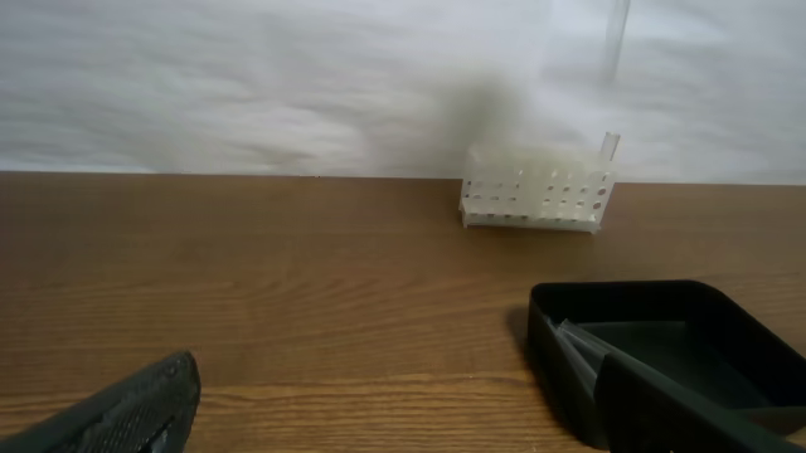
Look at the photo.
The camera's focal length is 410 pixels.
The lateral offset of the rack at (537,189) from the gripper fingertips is 163 millimeters right.
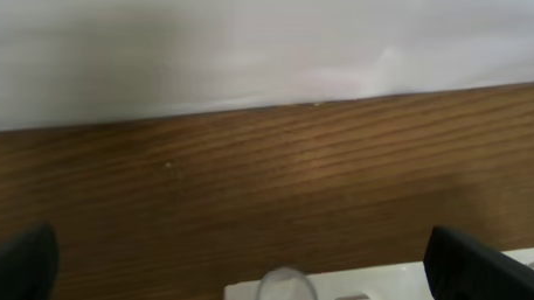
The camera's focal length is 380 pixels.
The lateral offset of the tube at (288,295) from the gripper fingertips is 25 millimeters right.
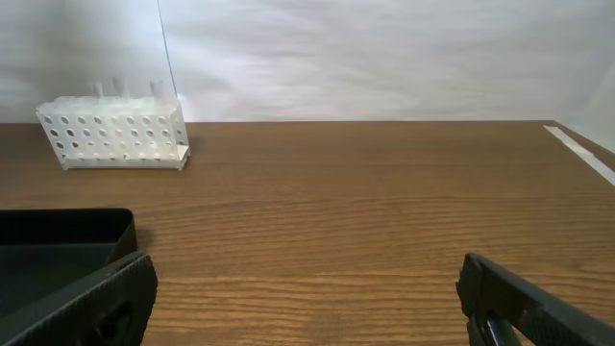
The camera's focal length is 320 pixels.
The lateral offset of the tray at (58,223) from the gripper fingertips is 270 millimeters left.
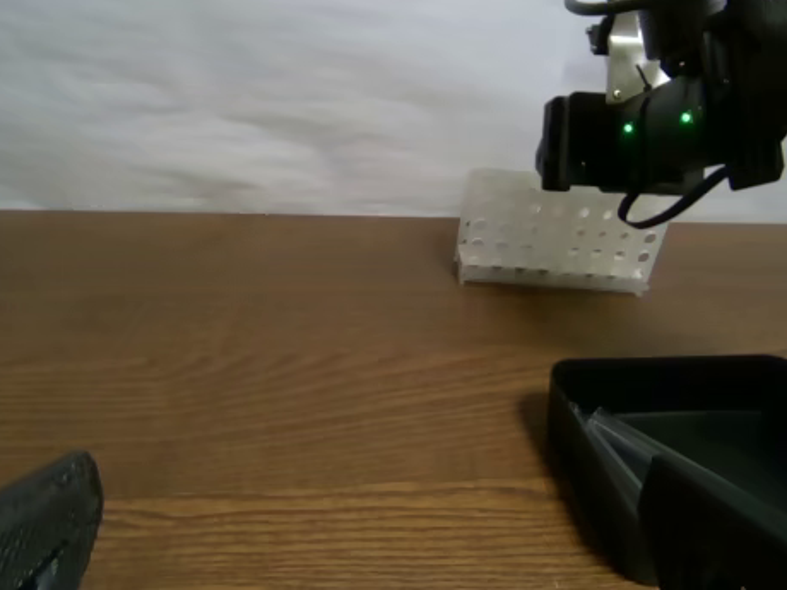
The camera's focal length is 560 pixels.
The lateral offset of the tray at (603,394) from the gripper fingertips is 152 millimeters right.
